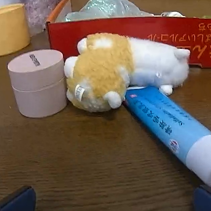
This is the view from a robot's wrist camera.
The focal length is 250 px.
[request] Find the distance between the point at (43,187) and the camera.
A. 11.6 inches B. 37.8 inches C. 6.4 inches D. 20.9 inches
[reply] C. 6.4 inches
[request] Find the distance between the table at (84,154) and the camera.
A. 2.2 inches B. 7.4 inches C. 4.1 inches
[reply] B. 7.4 inches
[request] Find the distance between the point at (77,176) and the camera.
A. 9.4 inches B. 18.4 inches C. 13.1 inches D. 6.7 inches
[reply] D. 6.7 inches
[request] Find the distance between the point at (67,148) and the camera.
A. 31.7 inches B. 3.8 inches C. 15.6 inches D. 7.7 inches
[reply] D. 7.7 inches
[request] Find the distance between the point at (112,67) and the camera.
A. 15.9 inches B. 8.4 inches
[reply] B. 8.4 inches
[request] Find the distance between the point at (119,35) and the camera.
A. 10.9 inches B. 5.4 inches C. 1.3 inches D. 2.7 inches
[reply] A. 10.9 inches
